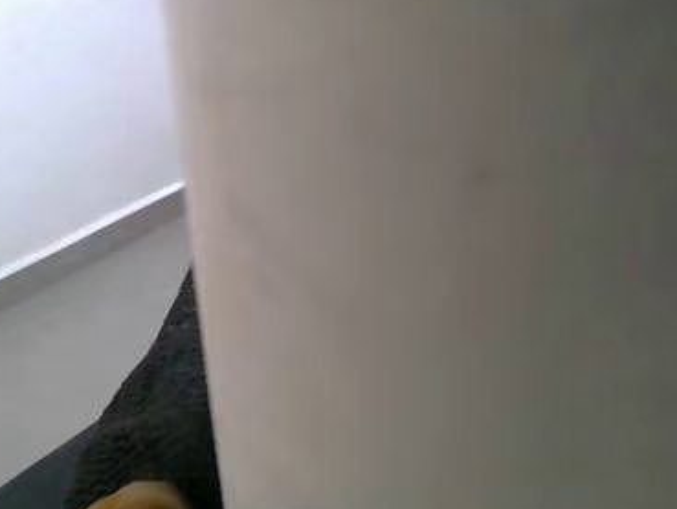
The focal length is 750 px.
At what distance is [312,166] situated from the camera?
0.046 m

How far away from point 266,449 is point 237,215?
0.72 inches

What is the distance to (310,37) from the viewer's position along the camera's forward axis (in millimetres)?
43

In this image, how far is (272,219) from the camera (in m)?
0.048

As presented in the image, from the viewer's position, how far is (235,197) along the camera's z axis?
1.95 inches

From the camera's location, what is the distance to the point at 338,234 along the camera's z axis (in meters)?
0.046

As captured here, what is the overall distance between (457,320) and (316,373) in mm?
10

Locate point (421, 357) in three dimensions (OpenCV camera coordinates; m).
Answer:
(0.005, 0.006, 0.048)

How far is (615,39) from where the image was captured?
1.59 inches

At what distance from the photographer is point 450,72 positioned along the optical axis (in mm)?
41

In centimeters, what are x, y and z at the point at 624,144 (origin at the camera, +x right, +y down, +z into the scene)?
(1.7, -0.6, 4.2)

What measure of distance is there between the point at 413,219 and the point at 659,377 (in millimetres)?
19

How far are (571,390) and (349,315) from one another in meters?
0.015

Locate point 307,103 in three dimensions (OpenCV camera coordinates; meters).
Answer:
(-0.002, -0.009, 0.045)

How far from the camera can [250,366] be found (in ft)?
0.179

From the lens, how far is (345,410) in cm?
5.1
